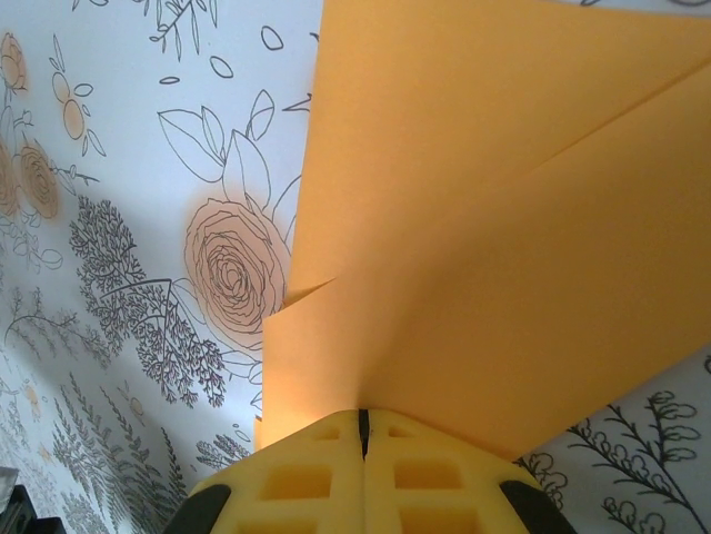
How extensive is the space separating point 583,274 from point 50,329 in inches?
8.58

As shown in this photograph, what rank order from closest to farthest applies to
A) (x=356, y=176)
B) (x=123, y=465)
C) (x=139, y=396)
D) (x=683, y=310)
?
1. (x=683, y=310)
2. (x=356, y=176)
3. (x=139, y=396)
4. (x=123, y=465)

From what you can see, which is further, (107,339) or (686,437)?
(107,339)

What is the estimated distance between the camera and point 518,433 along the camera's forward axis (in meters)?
0.073

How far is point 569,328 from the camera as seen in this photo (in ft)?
0.210

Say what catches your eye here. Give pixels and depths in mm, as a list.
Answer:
- creased paper (500, 223): 66 mm

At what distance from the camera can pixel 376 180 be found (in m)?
0.077

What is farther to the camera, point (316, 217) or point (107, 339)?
point (107, 339)

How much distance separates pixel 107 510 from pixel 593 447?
242 millimetres

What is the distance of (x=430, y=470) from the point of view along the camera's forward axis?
0.071 metres

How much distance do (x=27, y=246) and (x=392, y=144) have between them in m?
0.184

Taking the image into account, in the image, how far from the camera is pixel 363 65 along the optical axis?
0.237 feet

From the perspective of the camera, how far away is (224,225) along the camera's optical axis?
105 mm

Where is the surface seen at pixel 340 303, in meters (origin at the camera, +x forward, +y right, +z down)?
(0.088, -0.004, 0.007)

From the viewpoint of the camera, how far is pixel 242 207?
99 millimetres

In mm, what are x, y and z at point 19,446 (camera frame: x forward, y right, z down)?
(288, -228, 121)

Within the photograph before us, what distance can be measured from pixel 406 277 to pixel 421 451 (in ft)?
0.096

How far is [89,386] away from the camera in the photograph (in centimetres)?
18.6
